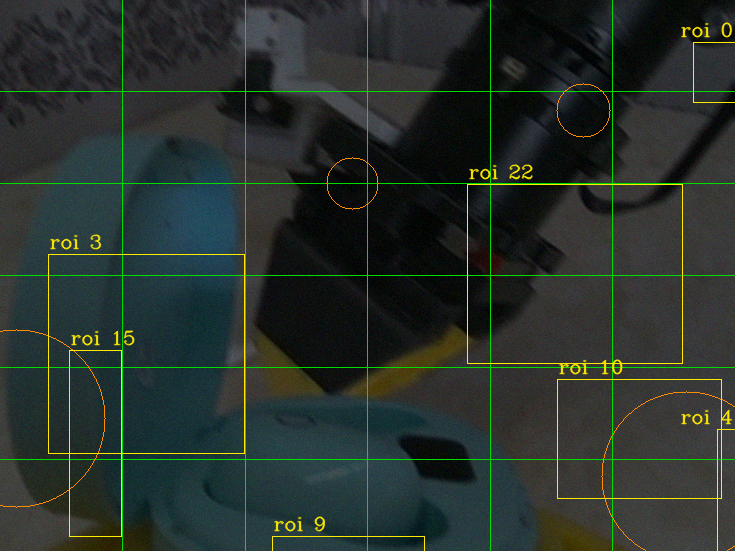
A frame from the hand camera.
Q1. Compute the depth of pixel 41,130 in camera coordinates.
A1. 55.6 centimetres

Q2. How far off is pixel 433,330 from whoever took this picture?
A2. 22.9 centimetres

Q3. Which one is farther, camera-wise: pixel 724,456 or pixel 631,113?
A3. Pixel 631,113

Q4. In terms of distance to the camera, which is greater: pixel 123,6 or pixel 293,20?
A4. Pixel 123,6

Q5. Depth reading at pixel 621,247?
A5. 44.0 centimetres

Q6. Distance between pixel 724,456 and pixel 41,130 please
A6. 49.2 centimetres

